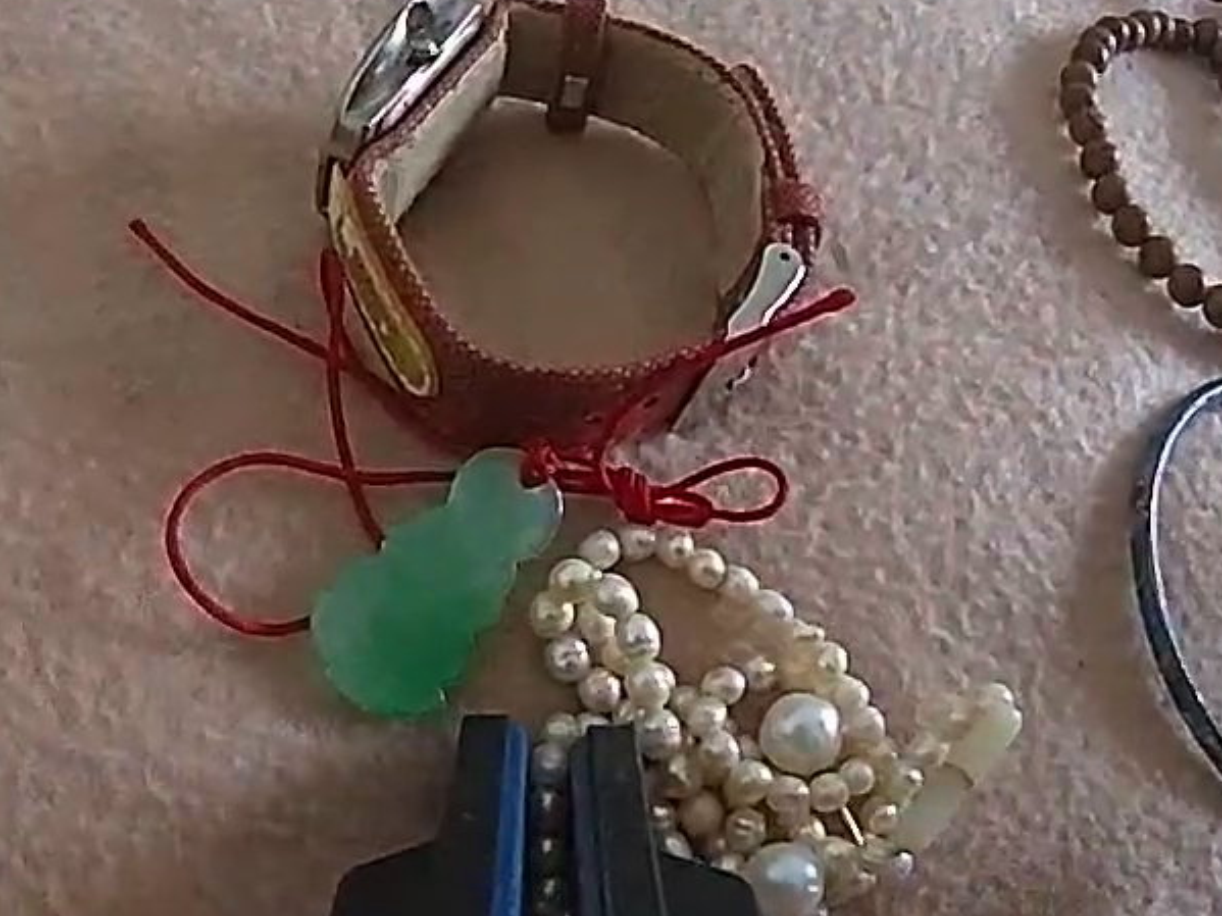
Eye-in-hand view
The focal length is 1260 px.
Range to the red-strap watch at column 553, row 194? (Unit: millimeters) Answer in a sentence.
Relative to the camera, the red-strap watch at column 553, row 194 sits at a depth of 159mm.
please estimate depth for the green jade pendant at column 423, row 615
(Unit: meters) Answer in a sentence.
Seen from the camera, the green jade pendant at column 423, row 615 lies at a depth of 0.123m.
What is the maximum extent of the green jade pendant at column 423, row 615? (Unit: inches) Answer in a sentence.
From one end to the other, the green jade pendant at column 423, row 615 is roughly 1.2in.
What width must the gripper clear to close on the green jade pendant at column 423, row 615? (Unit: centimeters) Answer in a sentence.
The real-world width of the green jade pendant at column 423, row 615 is close to 1.4cm.
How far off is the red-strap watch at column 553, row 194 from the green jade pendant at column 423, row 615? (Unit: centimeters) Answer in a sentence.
The direct distance between the green jade pendant at column 423, row 615 and the red-strap watch at column 553, row 194 works out to 6.2cm.
